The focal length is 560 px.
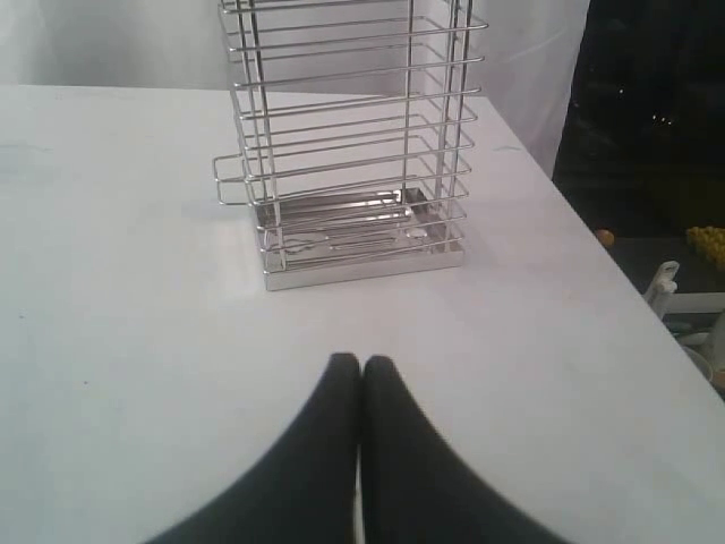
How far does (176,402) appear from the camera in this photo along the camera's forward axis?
313 mm

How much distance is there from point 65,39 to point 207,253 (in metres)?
0.433

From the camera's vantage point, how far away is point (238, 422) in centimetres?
30.3

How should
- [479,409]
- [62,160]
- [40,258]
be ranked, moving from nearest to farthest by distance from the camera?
[479,409] < [40,258] < [62,160]

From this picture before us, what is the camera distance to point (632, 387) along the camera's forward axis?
33.2cm

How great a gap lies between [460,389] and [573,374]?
0.234ft

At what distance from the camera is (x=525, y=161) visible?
0.577m

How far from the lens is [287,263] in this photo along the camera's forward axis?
0.419 m

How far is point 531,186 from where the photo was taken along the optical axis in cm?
53.4

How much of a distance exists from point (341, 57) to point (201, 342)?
0.516 metres

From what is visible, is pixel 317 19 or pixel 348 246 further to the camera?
pixel 317 19

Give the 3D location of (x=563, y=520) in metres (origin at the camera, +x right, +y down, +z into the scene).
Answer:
(0.094, 0.128, 0.263)

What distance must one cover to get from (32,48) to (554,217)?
63.9 cm

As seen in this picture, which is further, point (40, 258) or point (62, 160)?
point (62, 160)

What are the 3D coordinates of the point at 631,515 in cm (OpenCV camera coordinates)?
(12.7, 12.6, 26.6)

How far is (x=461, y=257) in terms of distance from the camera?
1.405 ft

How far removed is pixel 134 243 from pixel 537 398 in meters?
0.315

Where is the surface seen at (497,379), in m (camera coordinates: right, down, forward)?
(0.081, 0.078, 0.333)

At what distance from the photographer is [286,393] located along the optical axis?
32.0 cm

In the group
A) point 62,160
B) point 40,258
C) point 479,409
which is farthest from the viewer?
point 62,160

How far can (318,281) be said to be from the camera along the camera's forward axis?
0.404 metres

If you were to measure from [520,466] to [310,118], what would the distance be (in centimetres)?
47.4

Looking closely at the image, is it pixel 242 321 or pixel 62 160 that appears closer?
pixel 242 321
